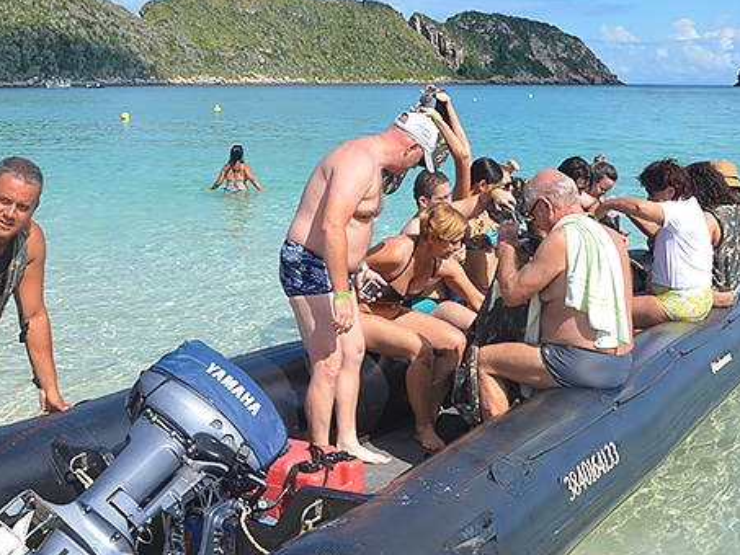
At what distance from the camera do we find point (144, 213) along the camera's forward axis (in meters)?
12.9

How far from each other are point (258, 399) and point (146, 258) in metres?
6.84

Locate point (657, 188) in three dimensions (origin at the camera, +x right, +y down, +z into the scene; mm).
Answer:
(1654, -512, 5539)

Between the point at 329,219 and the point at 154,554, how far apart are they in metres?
1.32

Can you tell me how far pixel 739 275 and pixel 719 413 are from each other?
101 cm

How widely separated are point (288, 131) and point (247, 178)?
16363 millimetres

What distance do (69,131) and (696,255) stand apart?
90.1 feet

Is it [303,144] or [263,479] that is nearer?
[263,479]

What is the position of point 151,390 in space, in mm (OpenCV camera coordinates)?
(-670, 349, 3009)

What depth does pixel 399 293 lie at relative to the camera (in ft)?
15.4

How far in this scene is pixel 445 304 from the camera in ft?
16.5

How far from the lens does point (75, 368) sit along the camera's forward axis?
6262 millimetres

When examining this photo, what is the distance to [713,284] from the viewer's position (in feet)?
19.1

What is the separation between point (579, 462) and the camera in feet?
11.6

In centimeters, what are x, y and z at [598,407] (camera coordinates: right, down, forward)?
(92, 52, 386)

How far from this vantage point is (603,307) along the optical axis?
373 cm

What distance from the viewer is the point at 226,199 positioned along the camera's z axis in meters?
14.3

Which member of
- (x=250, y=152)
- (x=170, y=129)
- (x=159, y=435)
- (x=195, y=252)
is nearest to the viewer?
(x=159, y=435)

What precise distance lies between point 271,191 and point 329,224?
475 inches

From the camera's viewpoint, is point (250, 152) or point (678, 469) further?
point (250, 152)

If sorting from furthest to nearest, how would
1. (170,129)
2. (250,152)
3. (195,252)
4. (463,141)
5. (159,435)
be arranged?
(170,129), (250,152), (195,252), (463,141), (159,435)

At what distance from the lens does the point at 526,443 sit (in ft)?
11.2

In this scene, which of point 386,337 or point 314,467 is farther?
point 386,337
